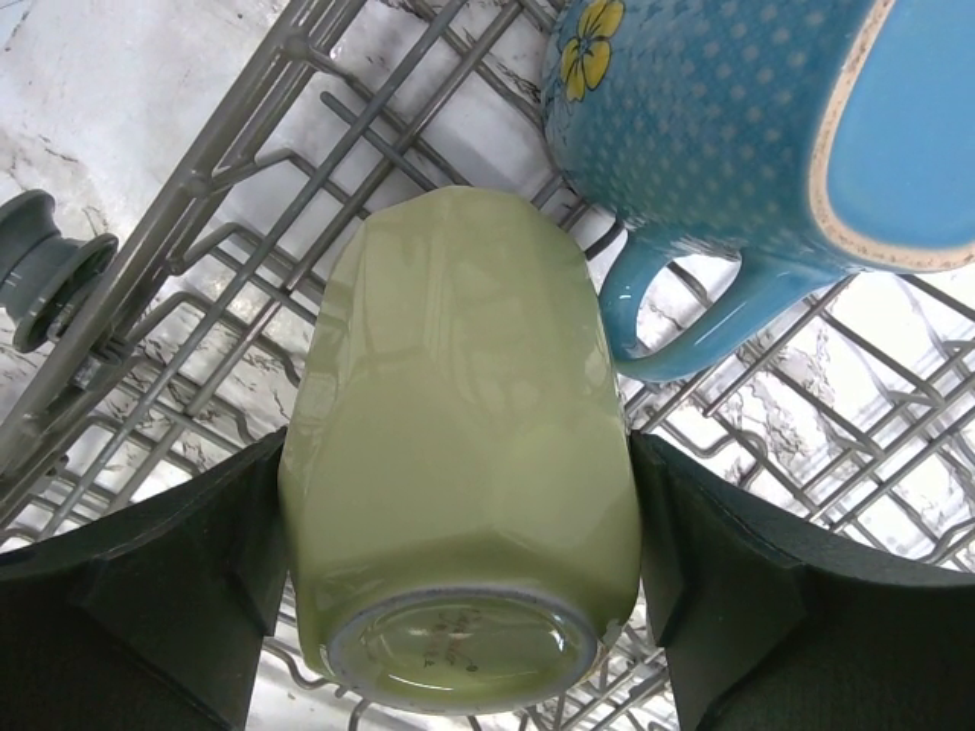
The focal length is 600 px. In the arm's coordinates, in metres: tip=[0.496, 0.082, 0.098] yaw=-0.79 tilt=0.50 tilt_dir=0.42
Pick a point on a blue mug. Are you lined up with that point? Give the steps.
Blue mug: pixel (786, 136)
Spot straight below the gripper: (465, 448)
Offset right in the picture ≈ 0.046 m
Offset up in the picture ≈ 0.074 m
Picture right, in the arm's axes = (cos(yaw), sin(yaw)) = (cos(-0.79), sin(-0.79)) = (0.704, -0.710)
Picture up, in the arm's axes = (-sin(yaw), cos(yaw)) = (0.710, 0.704)
Move = offset right × picture right + offset up × picture up = 0.046 × (0.704, -0.710) + 0.074 × (0.710, 0.704) = (0.085, 0.019) m
Goal = tip + move = (0.496, 0.082) + (0.085, 0.019) = (0.581, 0.101) m
Length of the move = √(0.085² + 0.019²) = 0.087 m
Lined up (within 0.02 m)? 0.087 ≥ 0.02, so no
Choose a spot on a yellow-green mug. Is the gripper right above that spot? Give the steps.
Yellow-green mug: pixel (462, 517)
Spot straight below the gripper: (465, 448)
Offset right in the picture ≈ -0.009 m
Offset up in the picture ≈ 0.018 m, after correcting for the viewing angle (in raw pixels, the point is below the landing spot)
Picture right, in the arm's axes = (cos(yaw), sin(yaw)) = (cos(-0.79), sin(-0.79)) = (0.704, -0.710)
Picture up, in the arm's axes = (-sin(yaw), cos(yaw)) = (0.710, 0.704)
Move = offset right × picture right + offset up × picture up = -0.009 × (0.704, -0.710) + 0.018 × (0.710, 0.704) = (0.006, 0.019) m
Goal = tip + move = (0.496, 0.082) + (0.006, 0.019) = (0.502, 0.101) m
Length of the move = √(0.006² + 0.019²) = 0.01992 m
Lined up (within 0.02 m)? 0.01992 < 0.02, so yes
